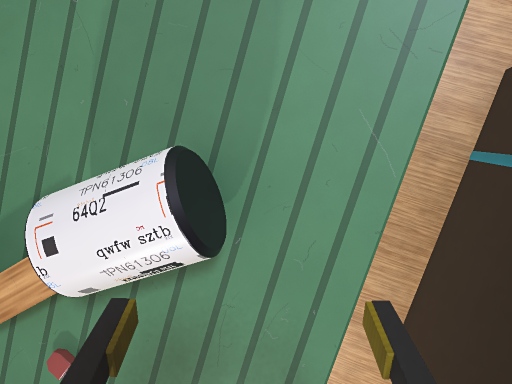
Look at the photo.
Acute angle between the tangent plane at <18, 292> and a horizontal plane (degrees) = 0
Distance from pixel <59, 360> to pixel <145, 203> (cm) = 19.9
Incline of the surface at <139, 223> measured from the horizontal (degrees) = 1
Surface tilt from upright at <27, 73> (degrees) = 90
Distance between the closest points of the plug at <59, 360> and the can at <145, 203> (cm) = 8.7
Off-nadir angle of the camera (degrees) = 15
